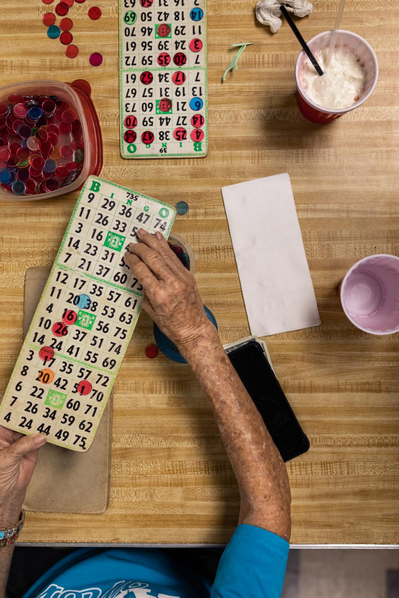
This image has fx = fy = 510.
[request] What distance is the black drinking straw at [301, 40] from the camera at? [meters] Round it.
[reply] Relative to the camera, the black drinking straw at [301, 40] sits at a depth of 0.56 meters.
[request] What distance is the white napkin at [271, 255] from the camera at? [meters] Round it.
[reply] Relative to the camera, the white napkin at [271, 255] sits at a depth of 0.64 meters.
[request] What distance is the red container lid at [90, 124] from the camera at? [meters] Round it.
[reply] Relative to the camera, the red container lid at [90, 124] sits at a depth of 0.63 meters.
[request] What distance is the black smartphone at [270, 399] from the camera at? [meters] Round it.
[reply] Relative to the camera, the black smartphone at [270, 399] sits at a depth of 0.63 meters.
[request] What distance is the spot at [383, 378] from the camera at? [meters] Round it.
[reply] Relative to the camera, the spot at [383, 378] sits at a depth of 0.63 meters.
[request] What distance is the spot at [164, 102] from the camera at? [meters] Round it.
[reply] Relative to the camera, the spot at [164, 102] sits at a depth of 0.63 meters.
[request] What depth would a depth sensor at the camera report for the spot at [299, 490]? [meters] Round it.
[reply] Along the camera's viewing axis, the spot at [299, 490] is 0.63 meters out.
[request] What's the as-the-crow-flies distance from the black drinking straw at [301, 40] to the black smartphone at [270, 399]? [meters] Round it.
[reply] The segment joining the black drinking straw at [301, 40] and the black smartphone at [270, 399] has a length of 0.42 meters.
